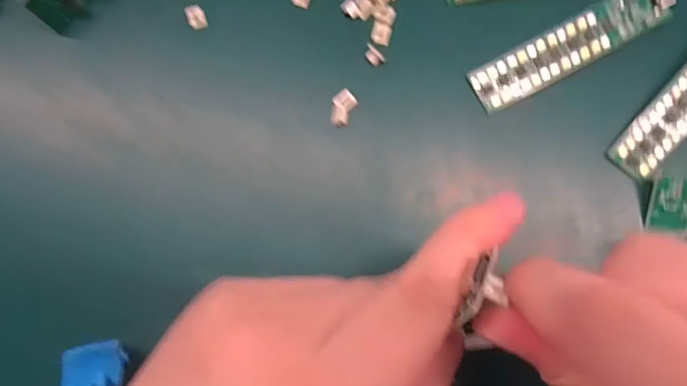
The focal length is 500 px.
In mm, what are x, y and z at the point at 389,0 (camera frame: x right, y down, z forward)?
(20, -83, 214)

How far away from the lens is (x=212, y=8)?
218mm

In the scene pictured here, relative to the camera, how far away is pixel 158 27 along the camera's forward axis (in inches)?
8.50

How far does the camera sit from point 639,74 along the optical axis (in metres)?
0.216

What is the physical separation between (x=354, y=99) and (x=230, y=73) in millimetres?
55

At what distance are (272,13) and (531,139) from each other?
122 mm

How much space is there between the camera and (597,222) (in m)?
0.202

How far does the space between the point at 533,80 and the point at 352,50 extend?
75mm

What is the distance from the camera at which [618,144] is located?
0.673 feet

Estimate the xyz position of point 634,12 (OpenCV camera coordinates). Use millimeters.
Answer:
(119, -74, 208)

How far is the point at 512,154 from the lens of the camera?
0.672 ft

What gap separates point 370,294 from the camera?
12.0cm

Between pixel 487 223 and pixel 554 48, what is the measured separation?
116 millimetres

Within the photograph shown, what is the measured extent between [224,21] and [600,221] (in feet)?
0.581

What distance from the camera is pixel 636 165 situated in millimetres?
204

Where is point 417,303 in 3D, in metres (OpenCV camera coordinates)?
(0.016, 0.025, 0.114)

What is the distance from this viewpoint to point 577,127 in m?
0.208
